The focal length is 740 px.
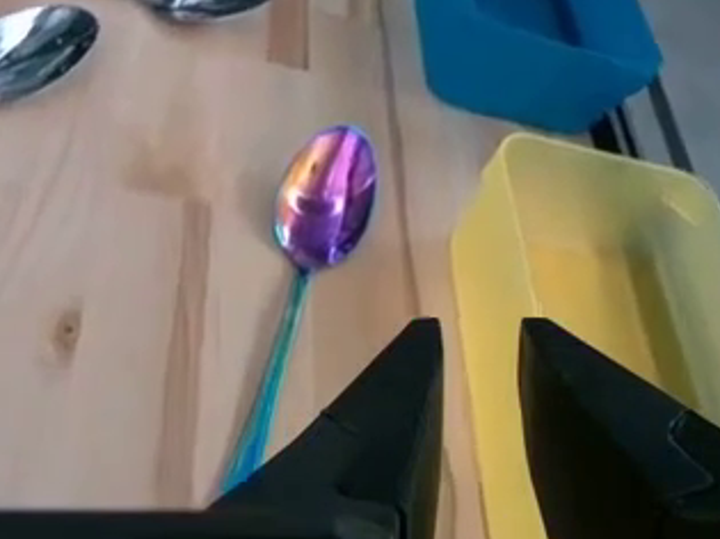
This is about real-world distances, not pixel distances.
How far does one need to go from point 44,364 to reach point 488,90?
26.3 centimetres

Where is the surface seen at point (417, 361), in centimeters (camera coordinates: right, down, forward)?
(0.7, 1.1, 8.8)

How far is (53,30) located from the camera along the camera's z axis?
1.052 feet

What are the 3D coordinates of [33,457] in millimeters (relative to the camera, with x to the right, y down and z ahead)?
(-105, 61, 253)

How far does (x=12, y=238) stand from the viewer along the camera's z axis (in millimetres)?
288

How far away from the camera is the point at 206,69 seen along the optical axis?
368mm

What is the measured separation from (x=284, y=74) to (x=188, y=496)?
218 mm

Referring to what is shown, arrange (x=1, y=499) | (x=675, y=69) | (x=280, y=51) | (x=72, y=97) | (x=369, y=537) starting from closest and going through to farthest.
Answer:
(x=369, y=537)
(x=1, y=499)
(x=72, y=97)
(x=280, y=51)
(x=675, y=69)

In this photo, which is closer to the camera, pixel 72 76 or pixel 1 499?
pixel 1 499

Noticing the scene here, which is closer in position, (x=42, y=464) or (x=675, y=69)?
(x=42, y=464)

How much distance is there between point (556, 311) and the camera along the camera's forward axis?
1.194 feet

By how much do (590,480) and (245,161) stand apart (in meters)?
0.289

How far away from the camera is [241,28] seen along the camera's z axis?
0.391 meters

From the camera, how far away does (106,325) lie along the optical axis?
0.930 ft

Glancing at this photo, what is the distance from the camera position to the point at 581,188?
0.358 meters

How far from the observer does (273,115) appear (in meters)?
0.367

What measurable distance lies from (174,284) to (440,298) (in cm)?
11.9

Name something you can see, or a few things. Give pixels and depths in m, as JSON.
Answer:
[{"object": "yellow plastic bin", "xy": [632, 293], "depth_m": 0.388}]
